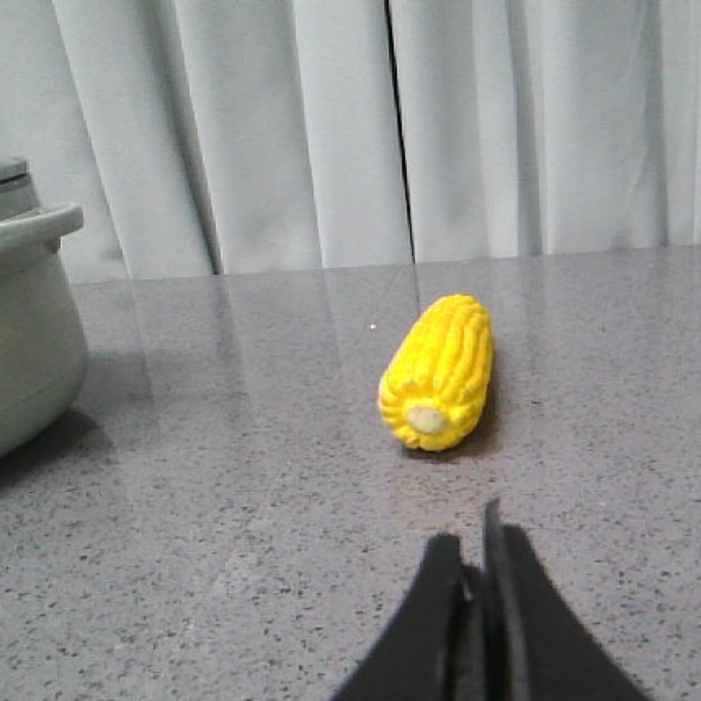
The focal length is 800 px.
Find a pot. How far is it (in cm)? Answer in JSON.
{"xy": [17, 347], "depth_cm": 39.2}
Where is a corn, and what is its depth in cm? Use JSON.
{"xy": [433, 383], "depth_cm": 37.3}
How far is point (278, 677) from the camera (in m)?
0.25
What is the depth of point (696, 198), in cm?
74.5
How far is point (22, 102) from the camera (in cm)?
74.5
